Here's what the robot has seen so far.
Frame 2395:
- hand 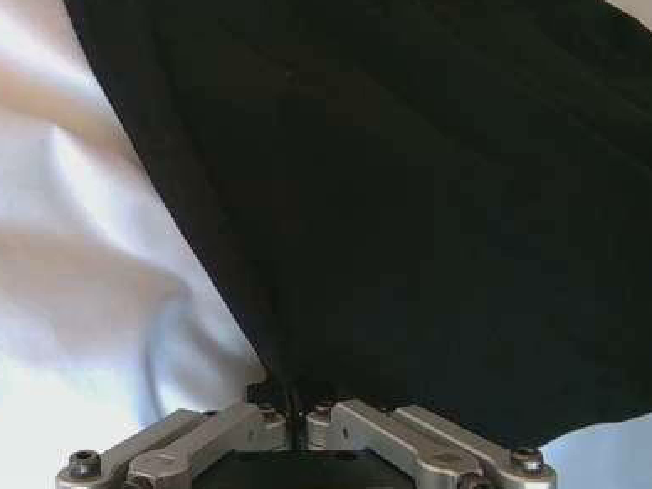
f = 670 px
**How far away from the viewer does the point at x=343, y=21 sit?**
approximately 327mm

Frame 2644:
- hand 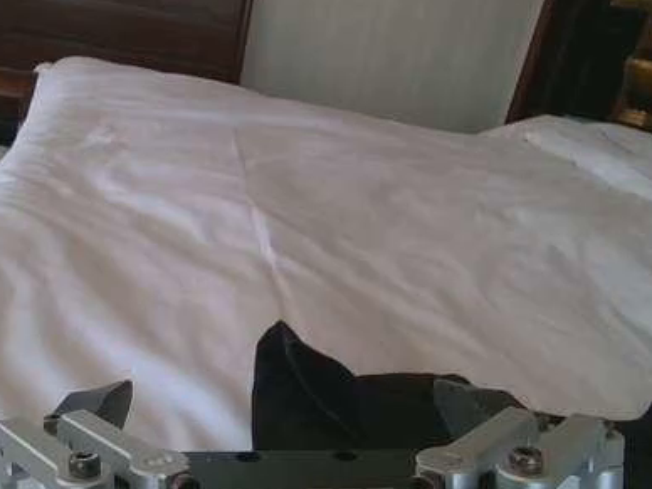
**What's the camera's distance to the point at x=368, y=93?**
approximately 3575mm

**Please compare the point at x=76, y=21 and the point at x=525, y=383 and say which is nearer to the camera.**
the point at x=525, y=383

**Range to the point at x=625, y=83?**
approximately 2537mm

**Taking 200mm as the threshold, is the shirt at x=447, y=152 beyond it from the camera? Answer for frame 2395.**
yes

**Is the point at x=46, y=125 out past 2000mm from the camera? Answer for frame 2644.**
no

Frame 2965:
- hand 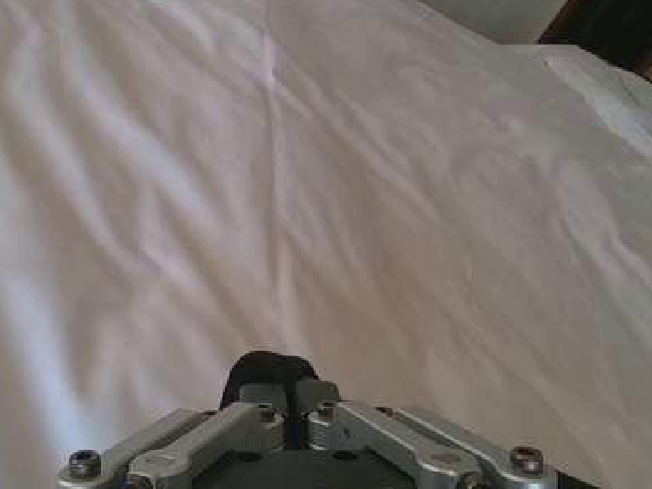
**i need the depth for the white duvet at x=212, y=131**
approximately 493mm

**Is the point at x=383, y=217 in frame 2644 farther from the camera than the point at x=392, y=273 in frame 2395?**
yes

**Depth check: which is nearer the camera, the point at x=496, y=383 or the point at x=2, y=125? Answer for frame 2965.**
the point at x=2, y=125

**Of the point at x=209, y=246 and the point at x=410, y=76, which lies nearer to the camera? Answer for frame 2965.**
the point at x=209, y=246

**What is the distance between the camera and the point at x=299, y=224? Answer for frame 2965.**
approximately 450mm

